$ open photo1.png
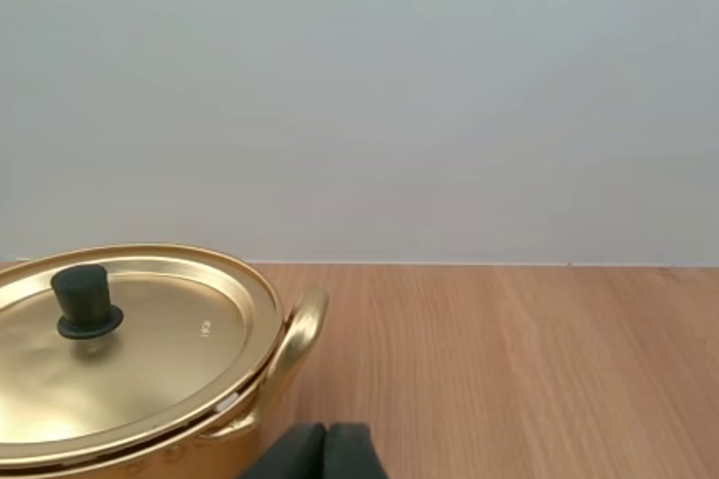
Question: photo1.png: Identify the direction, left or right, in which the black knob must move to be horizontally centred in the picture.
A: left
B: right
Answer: B

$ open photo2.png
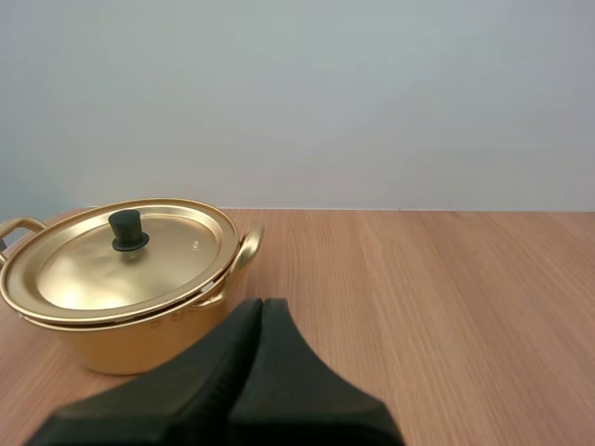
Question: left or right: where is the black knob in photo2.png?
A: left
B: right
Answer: A

